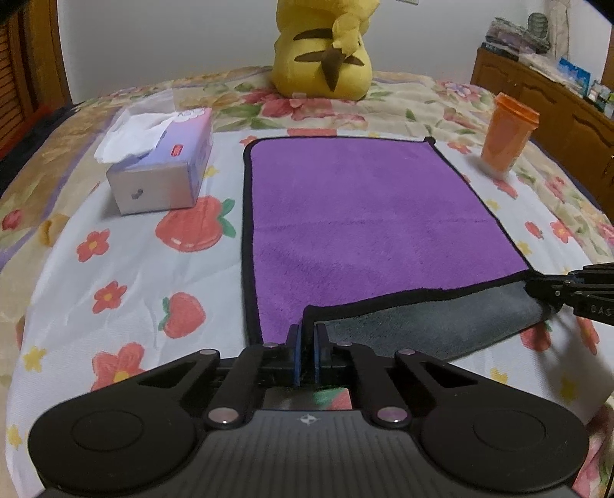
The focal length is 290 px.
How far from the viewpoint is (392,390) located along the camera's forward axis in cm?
7.0

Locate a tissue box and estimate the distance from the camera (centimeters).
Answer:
(161, 176), 23.1 centimeters

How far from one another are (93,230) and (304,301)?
0.237 metres

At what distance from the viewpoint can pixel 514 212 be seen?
32.2 centimetres

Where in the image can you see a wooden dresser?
(545, 92)

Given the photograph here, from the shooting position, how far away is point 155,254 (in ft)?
0.732

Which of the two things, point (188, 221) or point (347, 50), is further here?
point (347, 50)

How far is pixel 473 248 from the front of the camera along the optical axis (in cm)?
25.6

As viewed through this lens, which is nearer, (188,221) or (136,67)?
(188,221)

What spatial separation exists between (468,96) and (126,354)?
112.0cm

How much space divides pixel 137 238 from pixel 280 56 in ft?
1.756

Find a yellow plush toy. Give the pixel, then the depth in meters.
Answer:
(322, 49), 0.465 meters

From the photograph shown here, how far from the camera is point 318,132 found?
39.4cm

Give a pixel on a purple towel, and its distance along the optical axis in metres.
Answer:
[364, 214], 0.270 metres

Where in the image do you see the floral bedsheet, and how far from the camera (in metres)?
(115,268), 0.209 metres

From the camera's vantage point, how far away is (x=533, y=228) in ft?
0.997

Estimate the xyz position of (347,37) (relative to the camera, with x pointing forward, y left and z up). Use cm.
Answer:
(43.0, -7.3, 45.4)

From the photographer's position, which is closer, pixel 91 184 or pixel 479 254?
pixel 479 254

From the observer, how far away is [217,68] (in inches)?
47.70

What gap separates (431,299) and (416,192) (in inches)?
6.40

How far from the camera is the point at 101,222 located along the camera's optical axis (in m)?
0.245

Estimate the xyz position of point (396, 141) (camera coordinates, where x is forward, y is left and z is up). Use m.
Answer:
(0.397, -0.133, 0.192)

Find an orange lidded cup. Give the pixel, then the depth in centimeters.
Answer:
[506, 134], 32.0 centimeters
